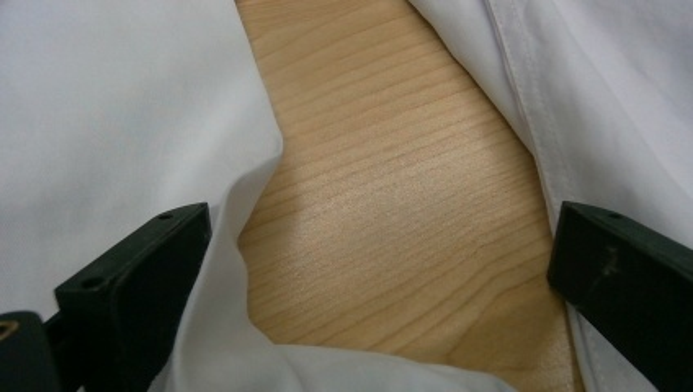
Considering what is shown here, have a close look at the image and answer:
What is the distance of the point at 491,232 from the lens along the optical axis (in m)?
0.102

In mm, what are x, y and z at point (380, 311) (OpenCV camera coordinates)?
(9, 30, 93)

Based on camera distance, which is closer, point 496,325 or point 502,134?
point 496,325

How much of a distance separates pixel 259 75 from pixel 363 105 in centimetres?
3.8

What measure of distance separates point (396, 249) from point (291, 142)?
48mm

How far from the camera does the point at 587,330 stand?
86 mm

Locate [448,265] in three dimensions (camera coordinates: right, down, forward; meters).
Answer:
(0.028, 0.019, 0.098)

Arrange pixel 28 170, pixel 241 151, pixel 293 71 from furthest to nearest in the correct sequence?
pixel 293 71 → pixel 241 151 → pixel 28 170

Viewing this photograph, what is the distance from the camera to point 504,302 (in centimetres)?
9.3

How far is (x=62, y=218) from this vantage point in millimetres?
80

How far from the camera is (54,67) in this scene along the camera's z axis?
0.098 metres

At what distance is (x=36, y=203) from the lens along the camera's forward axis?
0.260ft

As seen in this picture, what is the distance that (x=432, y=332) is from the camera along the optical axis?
0.090m

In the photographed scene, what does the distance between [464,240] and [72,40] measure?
5.03 inches

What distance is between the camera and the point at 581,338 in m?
0.088

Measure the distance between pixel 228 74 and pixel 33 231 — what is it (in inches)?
2.77

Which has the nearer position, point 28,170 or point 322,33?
point 28,170
